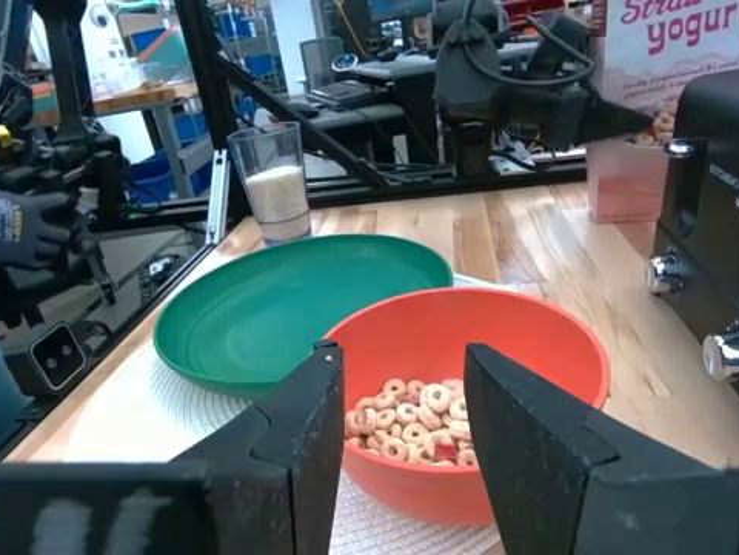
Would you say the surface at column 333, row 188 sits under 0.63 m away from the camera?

no

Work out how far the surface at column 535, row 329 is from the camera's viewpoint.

0.298 m or so.

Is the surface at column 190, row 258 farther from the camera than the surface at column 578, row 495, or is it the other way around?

The surface at column 190, row 258 is more distant.

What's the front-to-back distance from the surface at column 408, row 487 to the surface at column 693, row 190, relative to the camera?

Something like 0.146 m.

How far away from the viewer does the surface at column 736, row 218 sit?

Close to 0.290 m.

